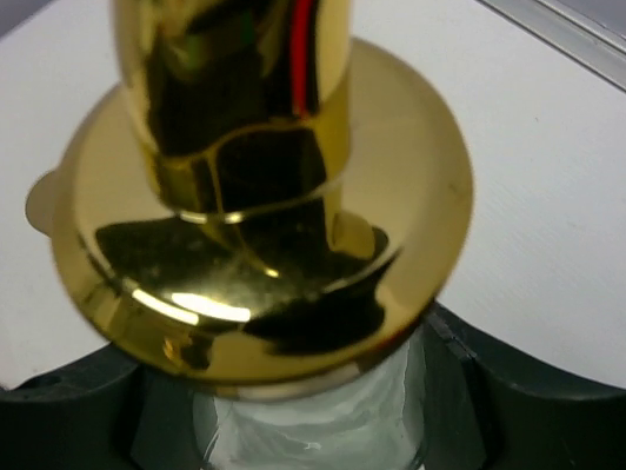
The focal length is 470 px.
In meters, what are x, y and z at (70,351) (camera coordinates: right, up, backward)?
(-0.161, -0.077, -0.305)

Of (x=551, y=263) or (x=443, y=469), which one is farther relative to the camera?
(x=551, y=263)

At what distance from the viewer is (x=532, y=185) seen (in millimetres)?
303

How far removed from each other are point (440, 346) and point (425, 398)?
0.071 ft

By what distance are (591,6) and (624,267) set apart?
19.9 centimetres

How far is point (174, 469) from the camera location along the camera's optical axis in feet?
0.305

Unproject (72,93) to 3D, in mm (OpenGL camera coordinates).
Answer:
(-204, 120, -387)

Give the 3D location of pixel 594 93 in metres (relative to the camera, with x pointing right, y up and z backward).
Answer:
(0.197, 0.099, -0.321)

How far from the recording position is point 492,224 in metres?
0.298

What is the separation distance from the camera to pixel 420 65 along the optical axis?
0.349 metres

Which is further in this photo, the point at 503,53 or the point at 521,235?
the point at 503,53

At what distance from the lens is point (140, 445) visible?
0.249 ft

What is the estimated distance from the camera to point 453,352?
0.088 metres

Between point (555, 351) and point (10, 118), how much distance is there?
44.7 cm

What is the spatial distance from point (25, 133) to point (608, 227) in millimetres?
440

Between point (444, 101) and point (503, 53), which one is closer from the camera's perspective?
point (444, 101)

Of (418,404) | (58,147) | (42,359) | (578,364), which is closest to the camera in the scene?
(418,404)

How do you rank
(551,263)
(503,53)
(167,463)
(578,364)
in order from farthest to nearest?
(503,53) → (551,263) → (578,364) → (167,463)

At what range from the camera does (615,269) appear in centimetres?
27.8

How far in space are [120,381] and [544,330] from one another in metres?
0.261

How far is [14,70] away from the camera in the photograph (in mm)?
407

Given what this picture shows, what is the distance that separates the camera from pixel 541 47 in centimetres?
33.9

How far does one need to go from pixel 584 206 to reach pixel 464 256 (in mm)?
84
